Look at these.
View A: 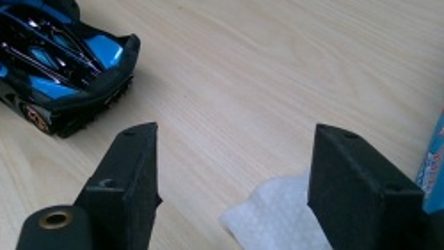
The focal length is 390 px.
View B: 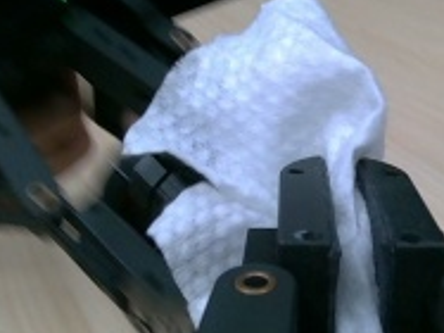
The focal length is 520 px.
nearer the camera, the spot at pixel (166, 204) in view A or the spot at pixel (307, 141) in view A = the spot at pixel (166, 204) in view A
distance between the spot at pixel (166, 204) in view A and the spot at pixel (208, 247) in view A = 0.03 metres
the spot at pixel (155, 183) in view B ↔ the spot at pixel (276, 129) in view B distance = 0.04 metres
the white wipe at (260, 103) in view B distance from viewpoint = 0.12 metres
